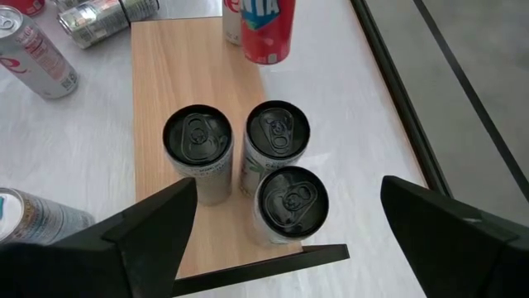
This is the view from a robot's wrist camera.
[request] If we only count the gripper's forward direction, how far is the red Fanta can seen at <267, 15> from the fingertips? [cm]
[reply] About 22.9cm
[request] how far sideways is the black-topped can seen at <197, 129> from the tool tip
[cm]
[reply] Left 6.5cm
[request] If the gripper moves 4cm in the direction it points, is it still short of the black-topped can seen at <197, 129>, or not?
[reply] Yep
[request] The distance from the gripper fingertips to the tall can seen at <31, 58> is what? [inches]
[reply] About 16.3in
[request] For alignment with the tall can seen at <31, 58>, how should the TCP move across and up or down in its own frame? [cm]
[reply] Left 31.3cm and up 4.5cm
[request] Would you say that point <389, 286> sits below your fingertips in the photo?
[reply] Yep
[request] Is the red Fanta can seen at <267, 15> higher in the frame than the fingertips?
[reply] Yep
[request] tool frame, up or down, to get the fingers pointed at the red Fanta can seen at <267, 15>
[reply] Up
